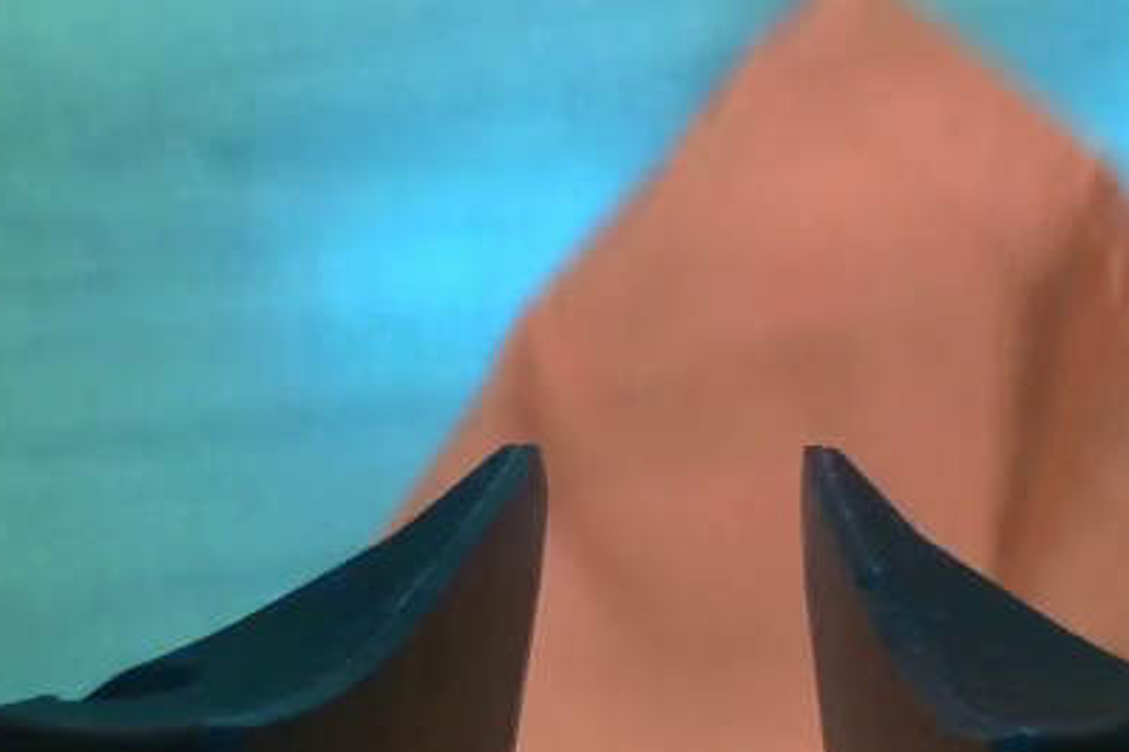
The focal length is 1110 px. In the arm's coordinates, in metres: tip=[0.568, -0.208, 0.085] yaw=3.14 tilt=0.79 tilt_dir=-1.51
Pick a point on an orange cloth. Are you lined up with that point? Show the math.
Orange cloth: pixel (875, 262)
Spot straight below the gripper: (703, 406)
Gap right in the picture ≈ 0.031 m
Gap up in the picture ≈ 0.026 m
Picture right, in the arm's axes = (cos(yaw), sin(yaw)) = (cos(3.14), sin(3.14)) = (-1.000, 0.002)
Picture up, in the arm's axes = (-sin(yaw), cos(yaw)) = (-0.002, -1.000)
Move = gap right × picture right + gap up × picture up = 0.031 × (-1.000, 0.002) + 0.026 × (-0.002, -1.000) = (-0.031, -0.026) m
New position = tip + move = (0.568, -0.208) + (-0.031, -0.026) = (0.537, -0.234) m
Distance to move = √((-0.031)² + (-0.026)²) = 0.040 m
Lined up (within 0.02 m)? 0.040 ≥ 0.02, so no
